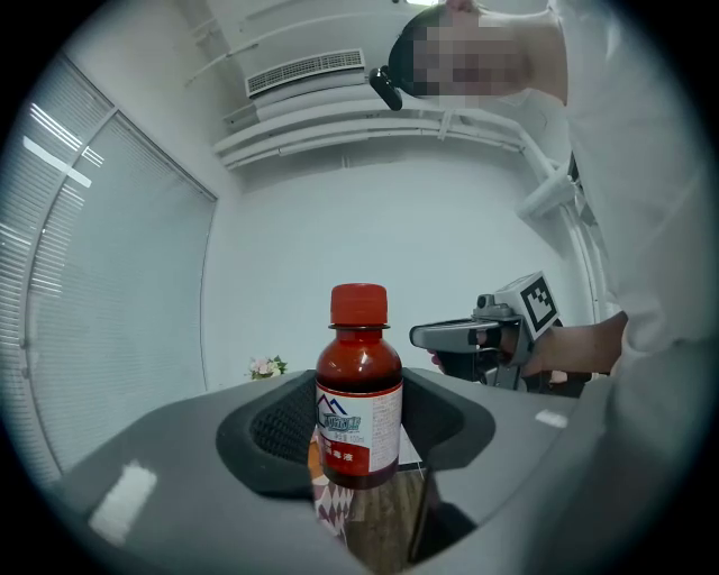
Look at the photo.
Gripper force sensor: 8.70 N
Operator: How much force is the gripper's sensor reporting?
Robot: 8.70 N
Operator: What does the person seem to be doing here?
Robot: Picking up or moving something with hand-held grippers
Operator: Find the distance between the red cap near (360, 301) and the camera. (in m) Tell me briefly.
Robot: Somewhere near 0.09 metres.
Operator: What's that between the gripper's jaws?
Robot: A small reddish-brown bottle
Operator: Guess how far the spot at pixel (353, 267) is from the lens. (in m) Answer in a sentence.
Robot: The camera is 1.20 metres from the spot at pixel (353, 267).
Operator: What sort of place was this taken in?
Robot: It's an indoor room with white walls, exposed white pipes near the ceiling and blinds on one side.
